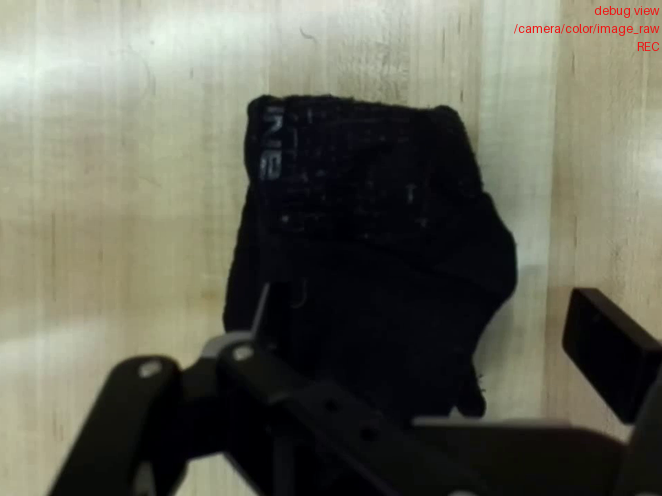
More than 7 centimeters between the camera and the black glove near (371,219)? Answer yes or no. yes
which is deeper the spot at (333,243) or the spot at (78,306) spot at (78,306)
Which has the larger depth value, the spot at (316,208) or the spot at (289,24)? spot at (289,24)
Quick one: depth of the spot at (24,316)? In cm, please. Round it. 21
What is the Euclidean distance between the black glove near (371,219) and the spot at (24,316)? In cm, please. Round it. 15
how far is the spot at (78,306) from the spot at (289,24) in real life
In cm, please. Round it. 14
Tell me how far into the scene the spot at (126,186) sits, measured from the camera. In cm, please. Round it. 20
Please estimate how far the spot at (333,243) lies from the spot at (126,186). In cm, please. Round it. 10
